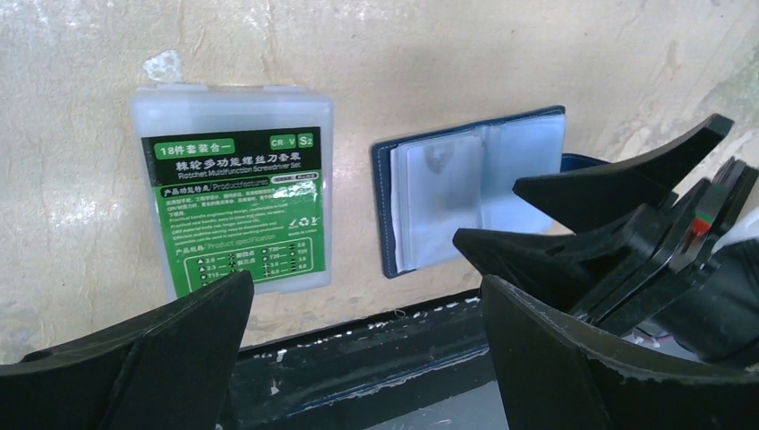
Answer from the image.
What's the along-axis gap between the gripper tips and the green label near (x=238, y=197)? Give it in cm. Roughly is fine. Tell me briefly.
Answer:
It's 5 cm.
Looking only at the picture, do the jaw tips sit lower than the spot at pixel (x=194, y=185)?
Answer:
Yes.
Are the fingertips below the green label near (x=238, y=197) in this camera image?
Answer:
Yes.
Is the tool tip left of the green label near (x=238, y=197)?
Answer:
no
